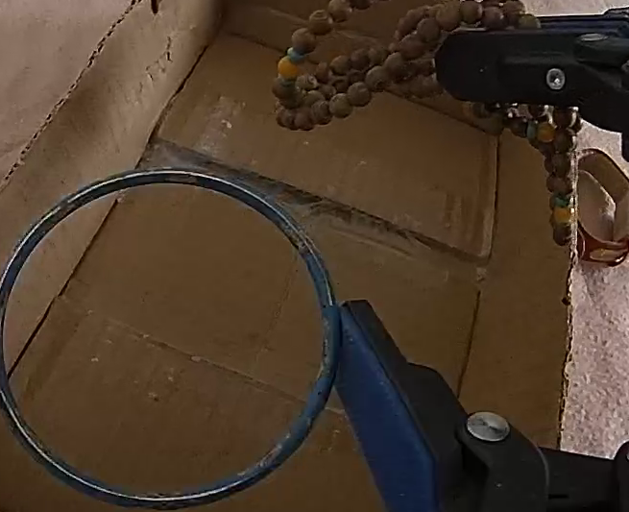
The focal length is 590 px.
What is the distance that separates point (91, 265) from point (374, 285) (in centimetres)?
10.9

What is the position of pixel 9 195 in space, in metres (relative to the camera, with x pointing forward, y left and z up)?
(0.155, 0.088, 0.016)

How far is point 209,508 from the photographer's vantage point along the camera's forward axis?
18.3 centimetres

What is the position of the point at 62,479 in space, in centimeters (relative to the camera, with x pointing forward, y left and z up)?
(10.2, 4.5, -4.5)

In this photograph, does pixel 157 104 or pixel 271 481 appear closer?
pixel 271 481

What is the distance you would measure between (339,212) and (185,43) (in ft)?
0.329

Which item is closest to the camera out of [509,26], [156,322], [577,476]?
[577,476]

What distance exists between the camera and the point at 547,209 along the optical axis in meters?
0.217

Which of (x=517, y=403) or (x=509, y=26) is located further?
(x=517, y=403)

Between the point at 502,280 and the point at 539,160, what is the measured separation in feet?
0.169

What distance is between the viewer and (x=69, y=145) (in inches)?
7.08

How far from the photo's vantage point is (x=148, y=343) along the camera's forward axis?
0.202 metres

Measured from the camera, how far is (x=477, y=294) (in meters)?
0.243

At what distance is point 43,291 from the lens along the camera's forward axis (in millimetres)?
191

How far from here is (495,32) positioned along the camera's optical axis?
0.138 m

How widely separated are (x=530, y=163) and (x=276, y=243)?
115 millimetres

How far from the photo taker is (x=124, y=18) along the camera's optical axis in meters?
0.193

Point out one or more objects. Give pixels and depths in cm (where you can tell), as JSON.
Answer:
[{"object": "thin blue bangle", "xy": [165, 336]}, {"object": "open cardboard box", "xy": [523, 279], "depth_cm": 21.5}]
